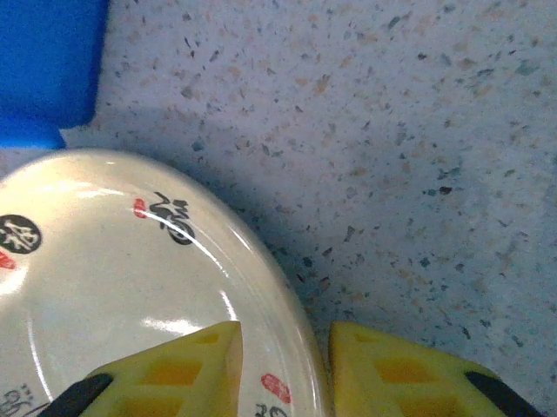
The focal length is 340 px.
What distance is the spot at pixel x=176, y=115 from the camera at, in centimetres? Approximately 11.1 cm
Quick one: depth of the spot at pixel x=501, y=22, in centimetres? Approximately 8.1 cm
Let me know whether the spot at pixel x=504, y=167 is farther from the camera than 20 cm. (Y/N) N
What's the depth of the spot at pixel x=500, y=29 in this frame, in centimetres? Approximately 8.1 cm
